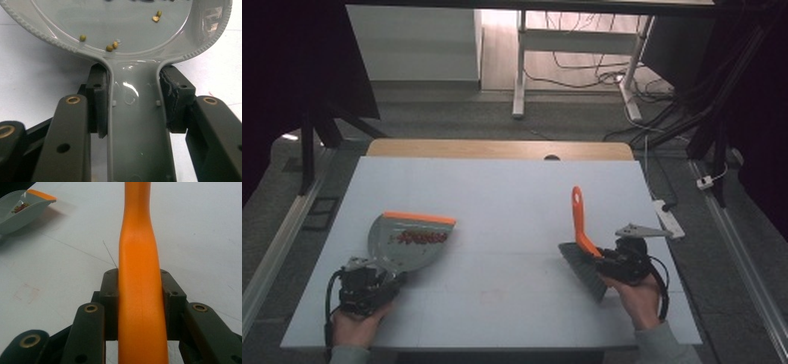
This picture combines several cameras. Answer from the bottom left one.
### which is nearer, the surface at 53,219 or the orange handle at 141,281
The orange handle at 141,281

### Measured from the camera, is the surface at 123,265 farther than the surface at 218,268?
No

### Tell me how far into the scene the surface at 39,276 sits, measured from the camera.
26.3 cm

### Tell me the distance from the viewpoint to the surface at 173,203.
25.4 cm

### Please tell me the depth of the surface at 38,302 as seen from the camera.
23.2 cm

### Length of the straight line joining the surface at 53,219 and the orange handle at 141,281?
33.1 cm

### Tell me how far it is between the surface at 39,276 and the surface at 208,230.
25.5 cm

